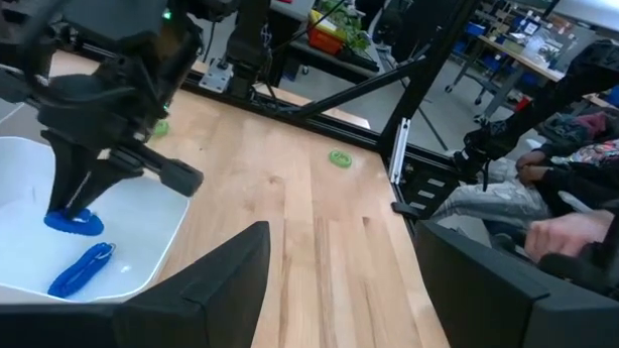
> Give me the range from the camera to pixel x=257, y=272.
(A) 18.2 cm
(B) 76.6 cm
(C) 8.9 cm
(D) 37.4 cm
C
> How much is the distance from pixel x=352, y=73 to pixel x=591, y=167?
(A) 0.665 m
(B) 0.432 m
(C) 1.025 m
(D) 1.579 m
C
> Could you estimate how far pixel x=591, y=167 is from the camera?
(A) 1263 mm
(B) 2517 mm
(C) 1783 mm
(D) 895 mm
A
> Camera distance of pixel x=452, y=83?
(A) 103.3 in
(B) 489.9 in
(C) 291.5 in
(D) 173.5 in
D
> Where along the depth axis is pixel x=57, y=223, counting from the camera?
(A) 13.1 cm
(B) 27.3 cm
B
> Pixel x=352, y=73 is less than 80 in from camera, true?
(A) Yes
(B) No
A
